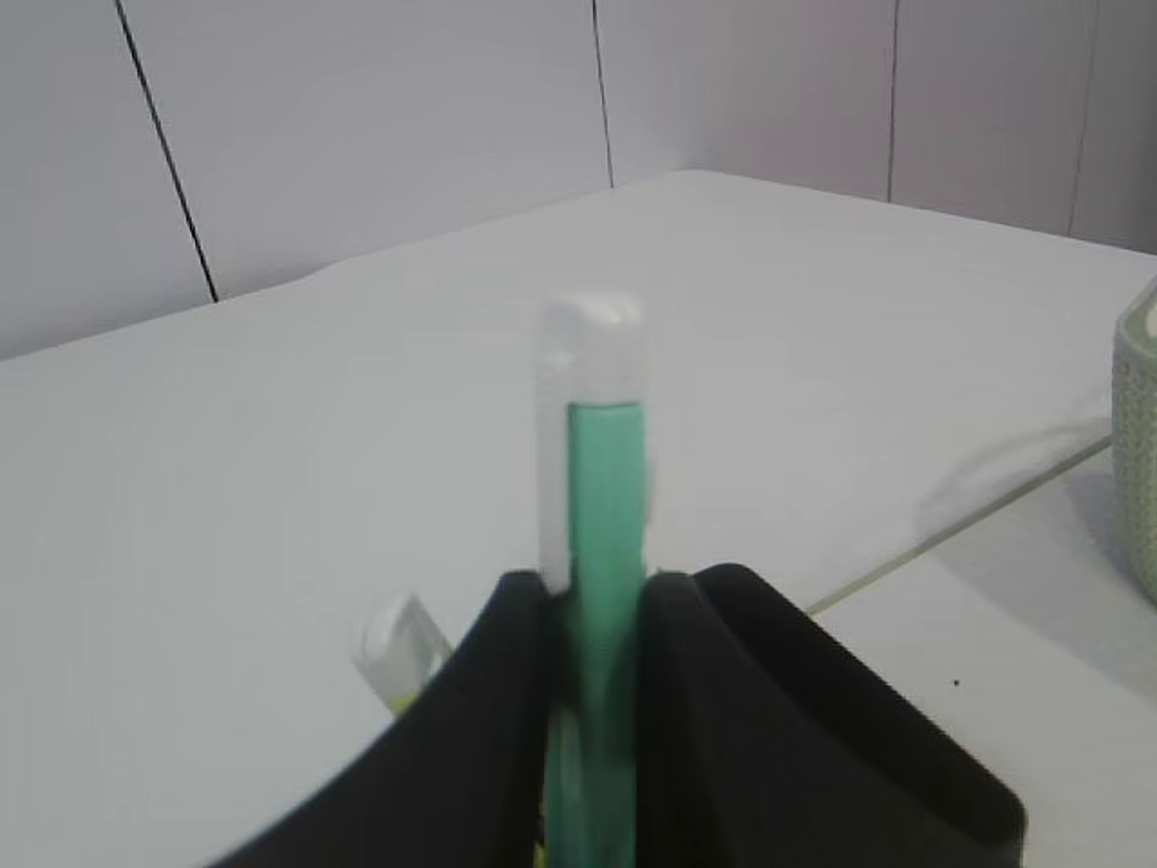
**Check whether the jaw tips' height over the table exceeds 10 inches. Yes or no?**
no

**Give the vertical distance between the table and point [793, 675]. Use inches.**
3.7 inches

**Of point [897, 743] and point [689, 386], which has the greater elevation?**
point [897, 743]

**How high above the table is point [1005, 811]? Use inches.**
4.0 inches

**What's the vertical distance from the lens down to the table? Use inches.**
8.5 inches

